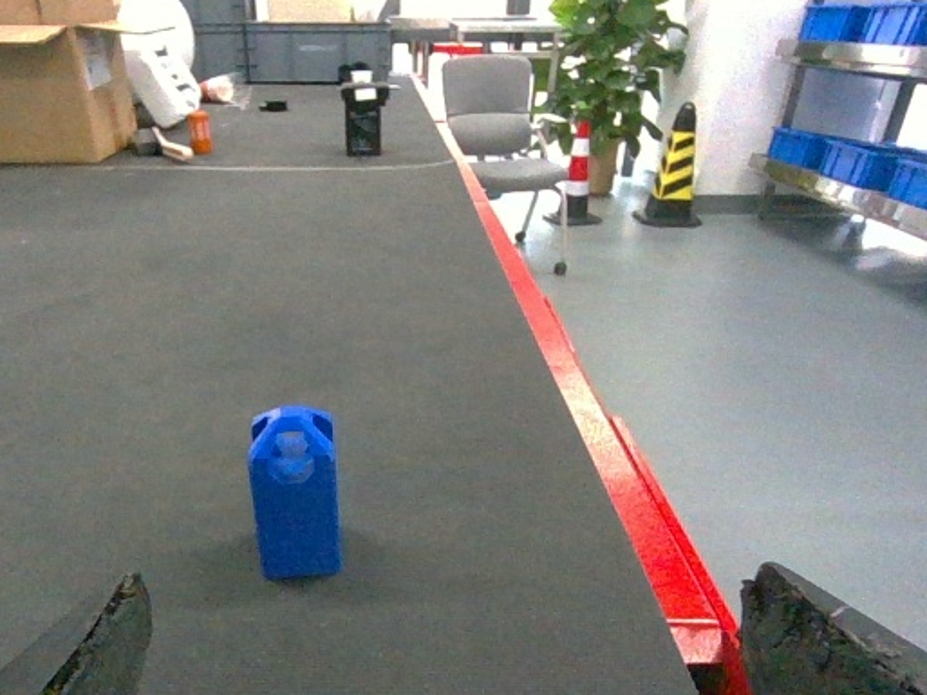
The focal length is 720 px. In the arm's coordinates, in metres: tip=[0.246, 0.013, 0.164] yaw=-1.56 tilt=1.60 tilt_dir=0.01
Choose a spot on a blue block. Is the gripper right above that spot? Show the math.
Blue block: pixel (295, 495)
Where the gripper would land: below the picture
Gap right in the picture: about -0.055 m
Gap up in the picture: about 0.245 m
Picture right, in the arm's axes = (cos(yaw), sin(yaw)) = (cos(-1.56), sin(-1.56)) = (0.011, -1.000)
Picture up, in the arm's axes = (-sin(yaw), cos(yaw)) = (1.000, 0.011)
Move = gap right * picture right + gap up * picture up = -0.055 * (0.011, -1.000) + 0.245 * (1.000, 0.011) = (0.244, 0.058) m
Goal = tip + move = (0.246, 0.013) + (0.244, 0.058) = (0.490, 0.071) m
Length of the move = sqrt(0.244^2 + 0.058^2) = 0.251 m
Lined up (within 0.02 m)? 0.251 >= 0.02, so no
